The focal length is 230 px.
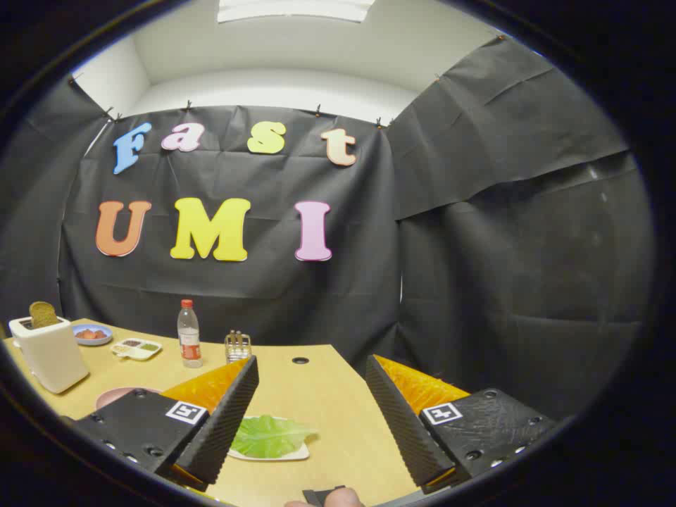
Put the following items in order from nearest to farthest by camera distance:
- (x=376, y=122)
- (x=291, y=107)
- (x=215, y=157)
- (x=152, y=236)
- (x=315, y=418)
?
(x=315, y=418) < (x=152, y=236) < (x=215, y=157) < (x=291, y=107) < (x=376, y=122)

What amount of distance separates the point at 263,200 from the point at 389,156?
76.3cm

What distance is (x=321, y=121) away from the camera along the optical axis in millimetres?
1134

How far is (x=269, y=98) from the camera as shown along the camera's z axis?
102.7 centimetres

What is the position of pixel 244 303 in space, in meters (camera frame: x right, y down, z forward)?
(-0.397, 0.248, 0.893)

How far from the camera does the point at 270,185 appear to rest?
3.288ft

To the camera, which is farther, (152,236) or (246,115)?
(246,115)

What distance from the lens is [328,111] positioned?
44.86 inches

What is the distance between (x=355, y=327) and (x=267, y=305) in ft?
1.41

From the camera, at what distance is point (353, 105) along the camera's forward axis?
118.5cm

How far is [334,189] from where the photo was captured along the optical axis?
1084 mm

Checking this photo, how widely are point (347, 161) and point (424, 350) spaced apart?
44.32 inches

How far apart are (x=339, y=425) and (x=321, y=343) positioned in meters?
0.70

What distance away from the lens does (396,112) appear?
49.19 inches

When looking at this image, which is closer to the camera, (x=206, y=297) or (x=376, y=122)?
(x=206, y=297)

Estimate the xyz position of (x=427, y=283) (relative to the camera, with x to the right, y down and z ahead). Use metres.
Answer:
(0.382, 0.144, 0.910)

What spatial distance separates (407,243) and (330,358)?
693 millimetres

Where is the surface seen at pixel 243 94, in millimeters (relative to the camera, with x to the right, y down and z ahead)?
(-561, -1158, 976)

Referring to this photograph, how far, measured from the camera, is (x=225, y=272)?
0.89 m

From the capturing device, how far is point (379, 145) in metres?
1.18

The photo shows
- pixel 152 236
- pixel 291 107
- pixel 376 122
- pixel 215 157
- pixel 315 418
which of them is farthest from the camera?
pixel 376 122

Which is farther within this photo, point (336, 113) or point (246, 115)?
point (336, 113)

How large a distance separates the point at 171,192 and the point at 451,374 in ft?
4.91
